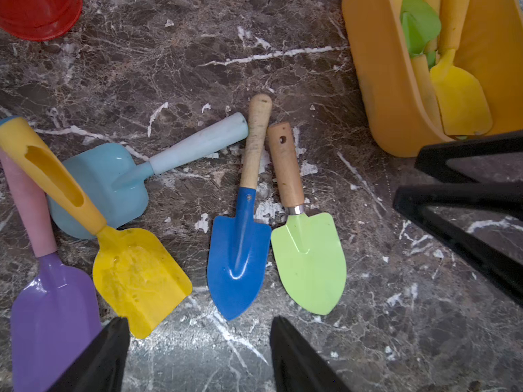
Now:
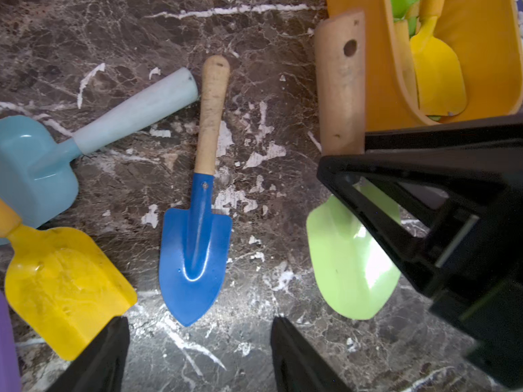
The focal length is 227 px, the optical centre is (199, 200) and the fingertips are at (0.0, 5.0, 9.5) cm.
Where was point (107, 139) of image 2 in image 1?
[175, 164]
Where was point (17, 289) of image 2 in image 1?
[100, 277]
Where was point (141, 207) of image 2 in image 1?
[195, 215]
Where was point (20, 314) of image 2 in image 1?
[104, 297]
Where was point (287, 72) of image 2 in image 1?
[317, 102]
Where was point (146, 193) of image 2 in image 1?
[198, 204]
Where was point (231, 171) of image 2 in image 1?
[269, 186]
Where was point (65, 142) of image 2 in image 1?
[142, 164]
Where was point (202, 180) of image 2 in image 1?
[247, 193]
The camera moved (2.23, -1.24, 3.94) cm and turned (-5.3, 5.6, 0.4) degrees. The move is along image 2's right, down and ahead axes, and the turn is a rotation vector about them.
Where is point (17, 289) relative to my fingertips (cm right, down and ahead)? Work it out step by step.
Match in image 1: (100, 277)
Lens distortion: small
With the camera's turn undone = (100, 277) rotated by (5.3, -5.6, -0.4) degrees = (76, 258)
Shift in x = 76 - 17 = 59 px
Pixels from centre = 76 - 199 = -123 px
Depth = (focal length × move right - pixels from centre × move ahead) / shift = (227 × 2.23 - (-123) × 3.94) / 59 = (506.21 - (-484.62)) / 59 = 990.83 / 59 = 16.8 cm
Right of the camera ≈ -13.5 cm
Down from the camera ≈ 6.2 cm
From the fingertips = (right, down, depth) - fingertips = (-13.5, 6.2, 16.8) - (0.0, 5.0, 9.5) = (-13.5, 1.2, 7.3) cm
Between the fingers? no
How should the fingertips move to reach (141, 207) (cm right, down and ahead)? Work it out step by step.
Match in image 1: (195, 215)
Lens distortion: small
With the camera's turn undone = (195, 215) rotated by (5.3, -5.6, -0.4) degrees = (173, 194)
Shift in x = 173 - 141 = 32 px
Pixels from centre = 173 - 199 = -26 px
Depth = (focal length × move right - pixels from centre × move ahead) / shift = (227 × 2.23 - (-26) × 3.94) / 32 = (506.21 - (-102.44)) / 32 = 608.65 / 32 = 19.0 cm
Right of the camera = (x - centre x) × depth / focal length = (141 - 199) × 19.0 / 227 = -4.9 cm
Down from the camera = (y - centre y) × depth / focal length = (207 - 200) × 19.0 / 227 = 0.6 cm
From the fingertips = (right, down, depth) - fingertips = (-4.9, 0.6, 19.0) - (0.0, 5.0, 9.5) = (-4.9, -4.4, 9.5) cm
Between the fingers? no
